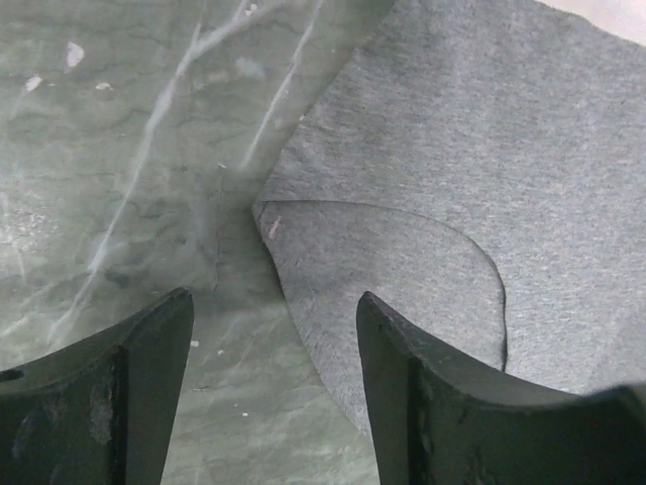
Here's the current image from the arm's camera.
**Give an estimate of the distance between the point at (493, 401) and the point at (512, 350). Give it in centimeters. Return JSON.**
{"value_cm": 19.3}

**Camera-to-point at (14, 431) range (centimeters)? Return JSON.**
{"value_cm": 5.1}

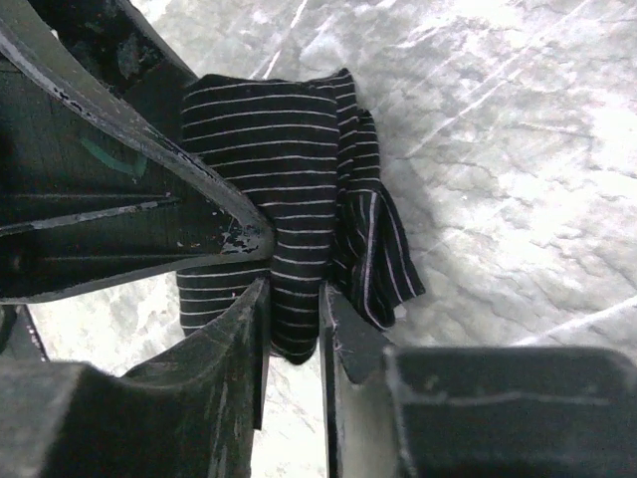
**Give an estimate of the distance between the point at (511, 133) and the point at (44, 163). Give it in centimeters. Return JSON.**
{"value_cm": 13.4}

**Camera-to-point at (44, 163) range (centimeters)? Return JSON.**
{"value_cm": 10.8}

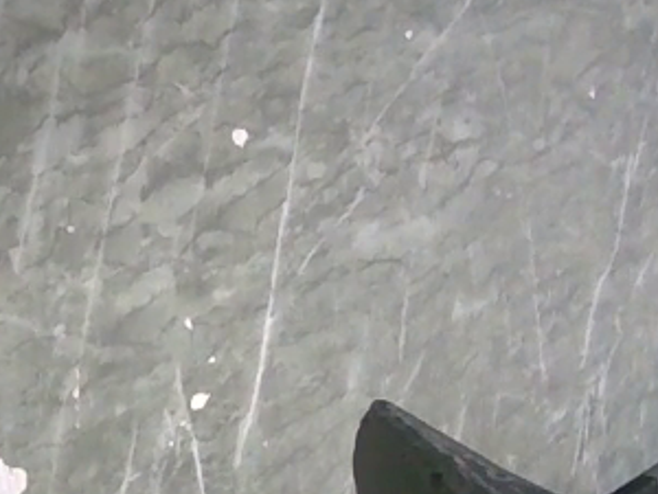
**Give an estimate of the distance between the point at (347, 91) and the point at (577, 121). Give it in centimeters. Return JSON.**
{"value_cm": 15.7}

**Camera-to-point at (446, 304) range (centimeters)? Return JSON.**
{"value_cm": 43.1}

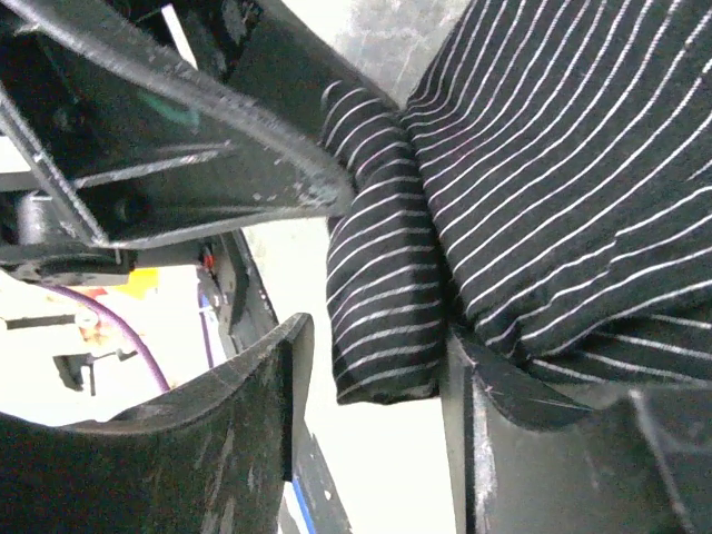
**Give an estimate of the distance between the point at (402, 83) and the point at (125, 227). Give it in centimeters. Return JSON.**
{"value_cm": 10.5}

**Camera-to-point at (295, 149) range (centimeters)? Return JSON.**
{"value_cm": 13.1}

